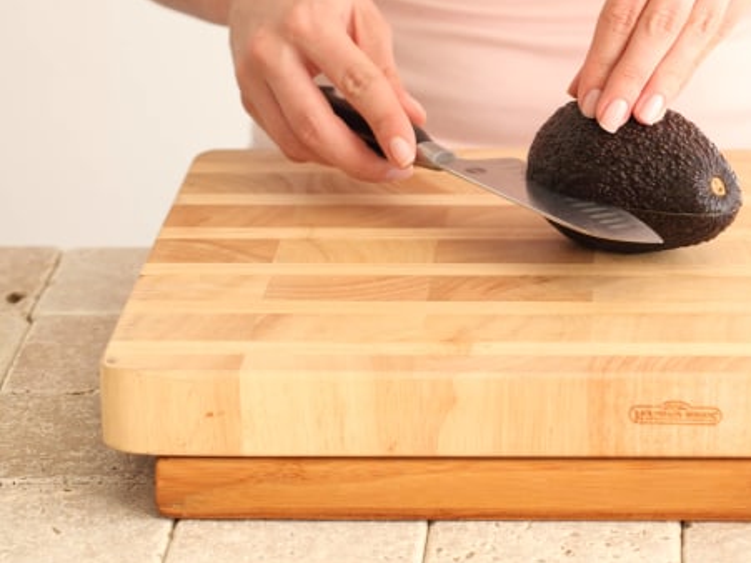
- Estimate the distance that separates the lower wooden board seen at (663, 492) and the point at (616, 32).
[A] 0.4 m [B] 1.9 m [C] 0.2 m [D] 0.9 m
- C
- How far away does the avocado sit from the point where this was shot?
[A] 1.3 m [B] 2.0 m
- A
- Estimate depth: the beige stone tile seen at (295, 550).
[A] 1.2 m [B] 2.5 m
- A
